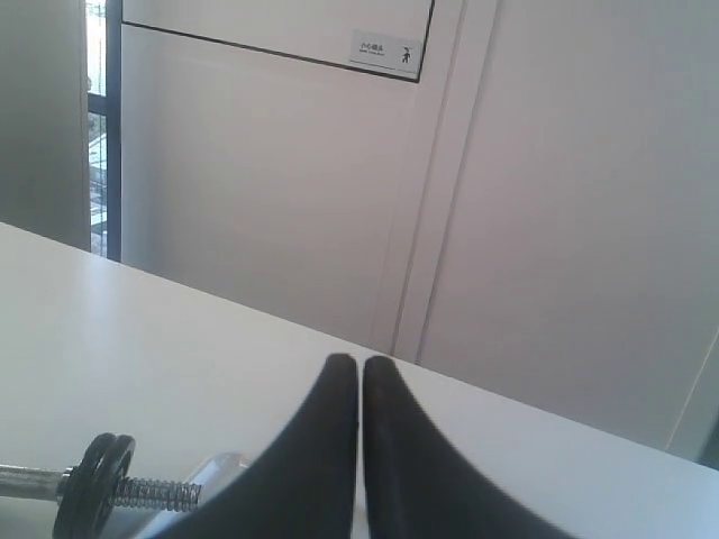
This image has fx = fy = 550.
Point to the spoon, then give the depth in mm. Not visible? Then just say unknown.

unknown

Give a pixel on a small sign, and its distance along the optical axis in mm. Not visible? Then just say unknown.

column 385, row 49, 1191 mm

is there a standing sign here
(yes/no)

No.

